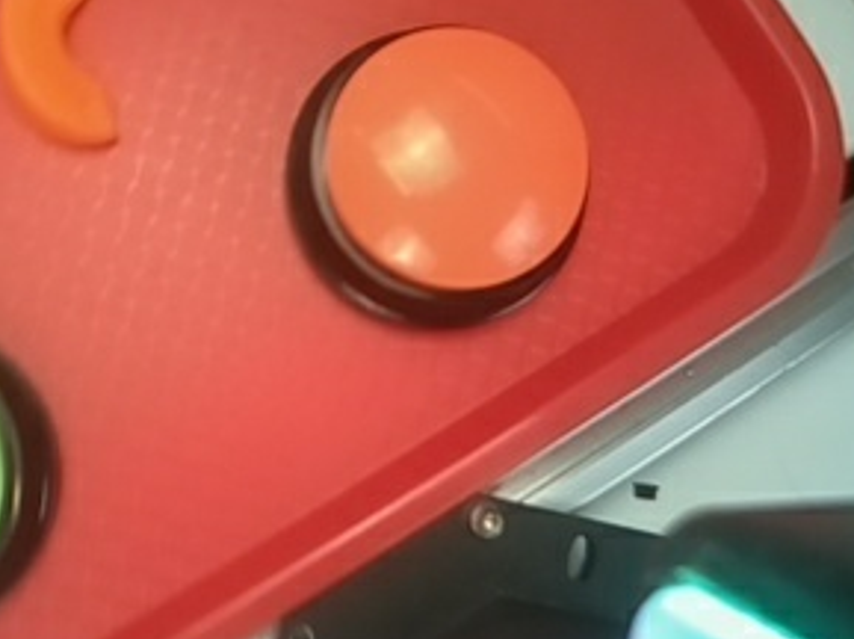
[request] Before the grasp: does the orange button fit within a 100 millimeters grip aperture? Yes or no?
[reply] Yes
[request] Give the depth of the orange button relative to the camera.
[reply] 250 millimeters
